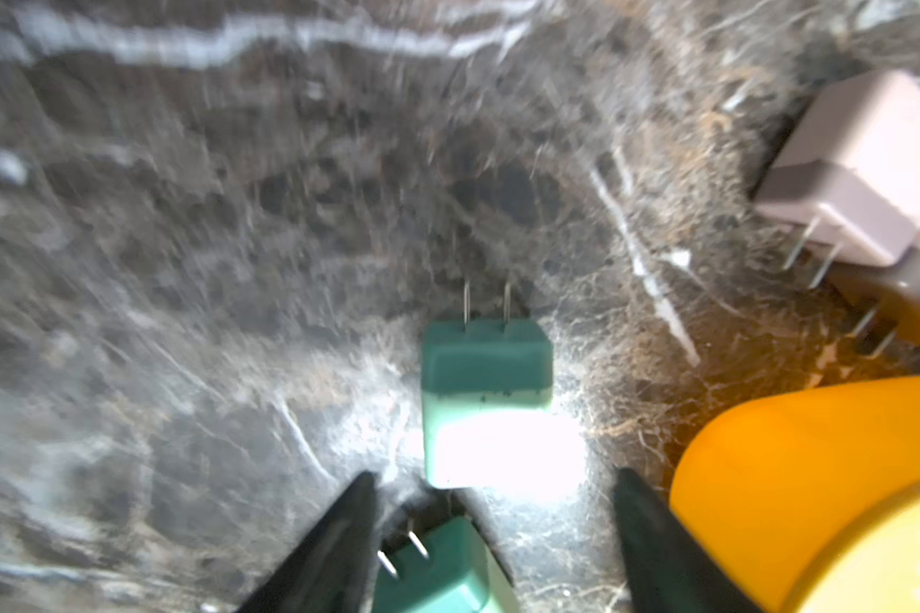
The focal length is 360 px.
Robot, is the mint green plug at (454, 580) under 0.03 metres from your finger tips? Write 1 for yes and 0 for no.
0
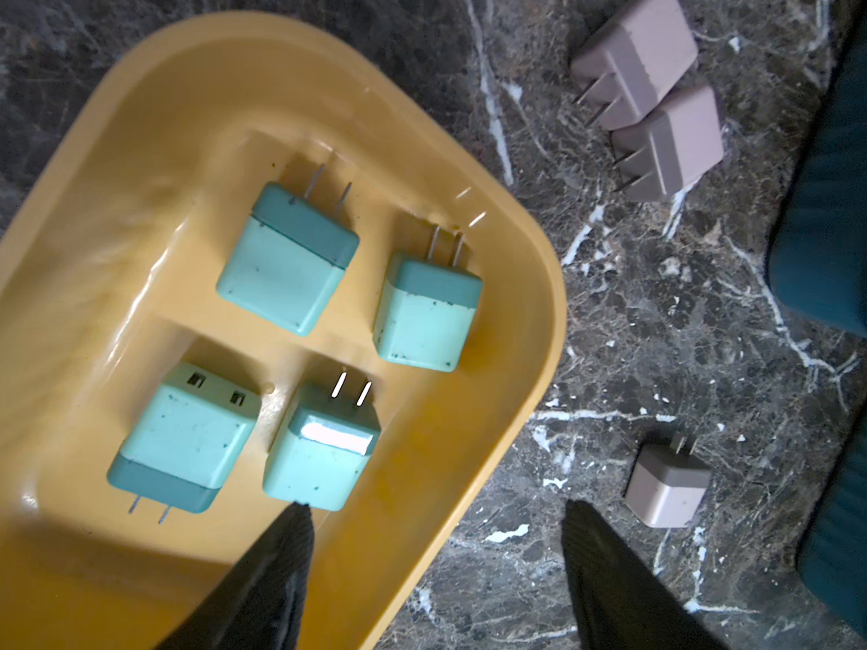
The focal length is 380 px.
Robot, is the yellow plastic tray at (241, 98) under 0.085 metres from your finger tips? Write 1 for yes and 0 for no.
0
